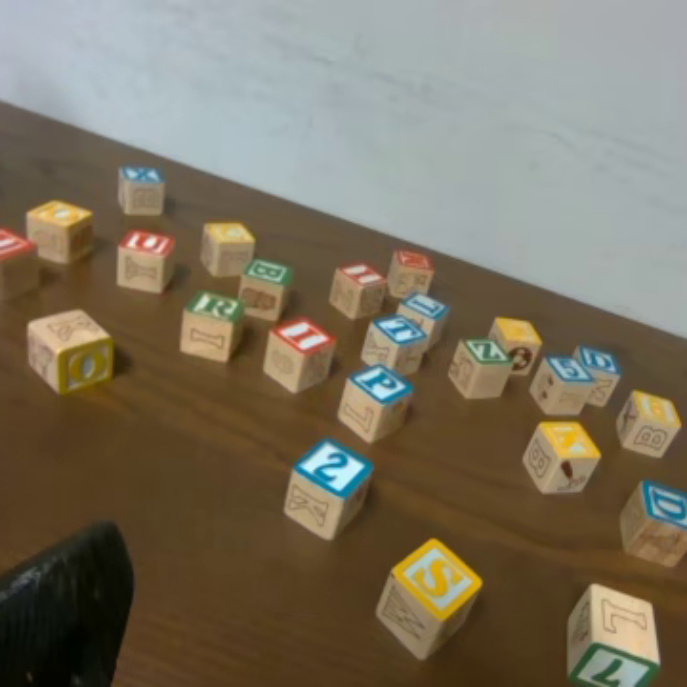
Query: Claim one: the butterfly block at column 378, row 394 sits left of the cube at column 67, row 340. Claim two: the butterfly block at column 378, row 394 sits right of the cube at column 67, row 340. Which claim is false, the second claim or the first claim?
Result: the first claim
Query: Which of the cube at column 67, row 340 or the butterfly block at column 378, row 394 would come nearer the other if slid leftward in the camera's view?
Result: the butterfly block
